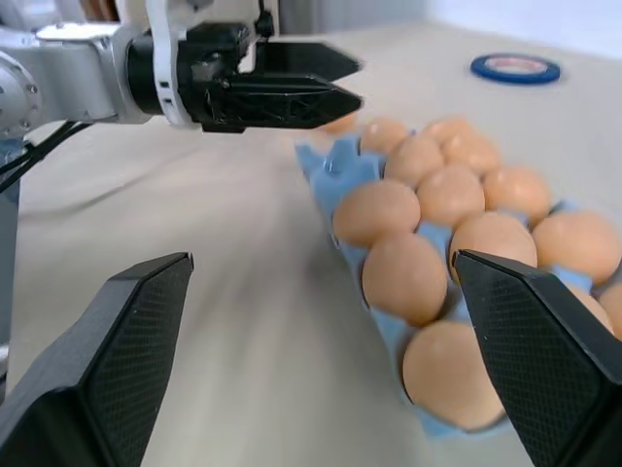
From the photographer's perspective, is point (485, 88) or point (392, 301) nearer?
point (392, 301)

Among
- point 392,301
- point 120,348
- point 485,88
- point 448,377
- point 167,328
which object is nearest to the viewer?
point 120,348

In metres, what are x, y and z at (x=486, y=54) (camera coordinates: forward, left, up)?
(0.598, -0.288, 0.281)

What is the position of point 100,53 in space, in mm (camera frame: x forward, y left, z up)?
(199, 107, 94)

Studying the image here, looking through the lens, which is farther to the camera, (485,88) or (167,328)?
(485,88)

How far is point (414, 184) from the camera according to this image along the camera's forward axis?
0.252 metres

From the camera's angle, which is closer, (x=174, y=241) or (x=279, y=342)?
(x=279, y=342)

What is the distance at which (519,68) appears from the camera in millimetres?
522

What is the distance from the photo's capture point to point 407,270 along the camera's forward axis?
0.586 ft

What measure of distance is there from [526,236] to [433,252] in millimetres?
53

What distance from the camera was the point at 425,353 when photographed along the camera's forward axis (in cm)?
14.9

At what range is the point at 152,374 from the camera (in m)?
0.075

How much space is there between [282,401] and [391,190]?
0.127 metres

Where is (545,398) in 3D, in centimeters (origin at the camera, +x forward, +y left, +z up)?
(6.6, -4.2, -2.9)

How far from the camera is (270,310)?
0.226 m

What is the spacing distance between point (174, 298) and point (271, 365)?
12.1 cm

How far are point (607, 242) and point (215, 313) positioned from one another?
213 mm

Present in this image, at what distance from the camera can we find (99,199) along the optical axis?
0.324 meters

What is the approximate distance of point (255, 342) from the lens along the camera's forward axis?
21.0 centimetres

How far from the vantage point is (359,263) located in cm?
20.0

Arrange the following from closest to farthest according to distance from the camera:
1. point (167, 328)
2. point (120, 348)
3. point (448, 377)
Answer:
point (120, 348)
point (167, 328)
point (448, 377)

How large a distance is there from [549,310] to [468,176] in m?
0.179
